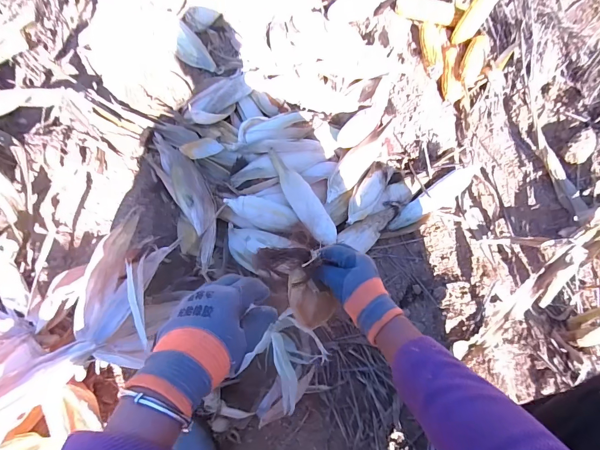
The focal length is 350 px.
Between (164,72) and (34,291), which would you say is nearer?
(34,291)

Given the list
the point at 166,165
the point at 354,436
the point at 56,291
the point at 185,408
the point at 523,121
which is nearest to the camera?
the point at 185,408

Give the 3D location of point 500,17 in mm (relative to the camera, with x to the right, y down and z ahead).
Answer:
(535, -554, 929)

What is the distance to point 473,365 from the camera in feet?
2.146

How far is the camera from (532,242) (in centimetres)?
70.8

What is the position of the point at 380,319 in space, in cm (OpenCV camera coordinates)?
(9.8, 11.4, 42.2)

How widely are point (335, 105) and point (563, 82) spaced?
1.778 ft

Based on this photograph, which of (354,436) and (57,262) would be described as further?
(57,262)

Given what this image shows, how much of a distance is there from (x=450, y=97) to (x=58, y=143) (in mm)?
945

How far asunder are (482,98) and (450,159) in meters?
0.201

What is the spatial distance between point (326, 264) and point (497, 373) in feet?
1.425

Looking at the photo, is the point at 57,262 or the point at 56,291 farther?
the point at 57,262

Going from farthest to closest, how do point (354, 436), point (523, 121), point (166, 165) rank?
point (523, 121)
point (166, 165)
point (354, 436)

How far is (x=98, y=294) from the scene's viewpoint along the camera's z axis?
58.8 cm

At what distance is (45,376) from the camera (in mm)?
500

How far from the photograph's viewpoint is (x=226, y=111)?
33.70 inches

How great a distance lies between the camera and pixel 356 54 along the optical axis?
3.018 feet

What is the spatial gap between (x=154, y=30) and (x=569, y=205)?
1.112m

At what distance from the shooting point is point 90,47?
100.5 cm

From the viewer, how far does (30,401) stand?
1.639ft

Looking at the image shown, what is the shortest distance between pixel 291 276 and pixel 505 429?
0.869 feet

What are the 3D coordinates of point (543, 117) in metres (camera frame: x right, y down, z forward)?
(0.581, -0.256, 0.829)

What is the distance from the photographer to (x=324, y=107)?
88.1 cm
